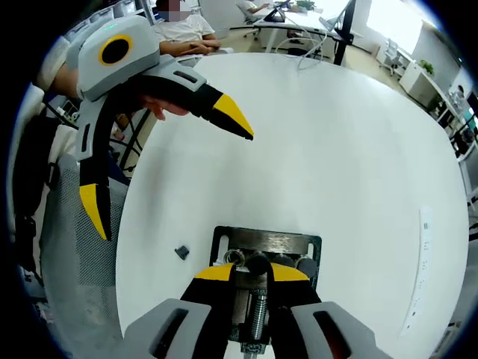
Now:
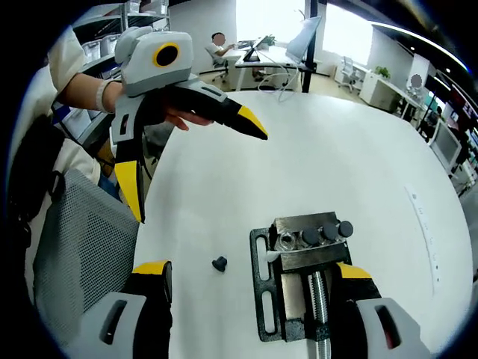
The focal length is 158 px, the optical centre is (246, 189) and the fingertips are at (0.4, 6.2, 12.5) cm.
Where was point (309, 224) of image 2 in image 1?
[271, 245]
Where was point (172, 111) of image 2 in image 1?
[148, 99]
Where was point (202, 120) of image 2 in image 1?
[179, 109]
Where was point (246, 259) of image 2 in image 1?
[206, 254]
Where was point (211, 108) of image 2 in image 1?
[185, 98]
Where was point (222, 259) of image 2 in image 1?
[183, 249]
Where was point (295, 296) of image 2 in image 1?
[236, 307]
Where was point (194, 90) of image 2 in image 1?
[164, 78]
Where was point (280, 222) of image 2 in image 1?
[237, 234]
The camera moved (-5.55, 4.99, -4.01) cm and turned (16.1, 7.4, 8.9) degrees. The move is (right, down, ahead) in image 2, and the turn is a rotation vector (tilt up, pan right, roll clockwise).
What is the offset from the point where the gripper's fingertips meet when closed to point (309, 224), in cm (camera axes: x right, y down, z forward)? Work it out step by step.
In image 1: (271, 245)
Lens distortion: small
Without the rotation = (271, 245) rotated by (-16.1, -7.4, -8.9) degrees = (266, 297)
Shift in y = 297 − 224 = 73 px
Pixels from centre = 297 − 189 = 108 px
Depth = (focal length × move down − pixels from centre × move ahead) / shift = (158 × 4.99 − 108 × (-4.01)) / 73 = (788.42 − (-433.08)) / 73 = 1221.5 / 73 = 16.7 cm
Right of the camera ≈ 7.2 cm
Down from the camera ≈ 4.1 cm
From the fingertips = (right, down, depth) − fingertips = (7.2, 4.1, 16.7) − (0.4, 6.2, 12.5) = (6.8, -2.1, 4.2) cm
Is that point where the fingertips would close? no
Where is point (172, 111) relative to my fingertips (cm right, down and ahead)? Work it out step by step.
In image 1: (148, 99)
Lens distortion: too large to triangulate
Depth ≈ 17.7 cm
Right of the camera ≈ -9.9 cm
Down from the camera ≈ -10.3 cm
From the fingertips = (right, down, depth) − fingertips = (-9.9, -10.3, 17.7) − (0.4, 6.2, 12.5) = (-10.3, -16.5, 5.2) cm
Is that point where the fingertips would close? no
